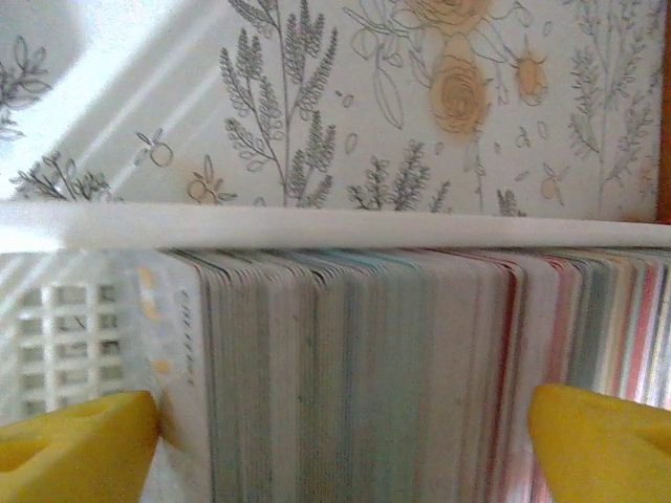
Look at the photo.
how much do we shift the wrist sideways to center the fingers on the credit cards at pixel (367, 367)
Report lengths in cm. Positive means right. -> 0.5
In the wrist image, what vertical offset does the credit cards at pixel (367, 367) have from the end effector's pointing axis, in cm? Positive means up. -> 1.6
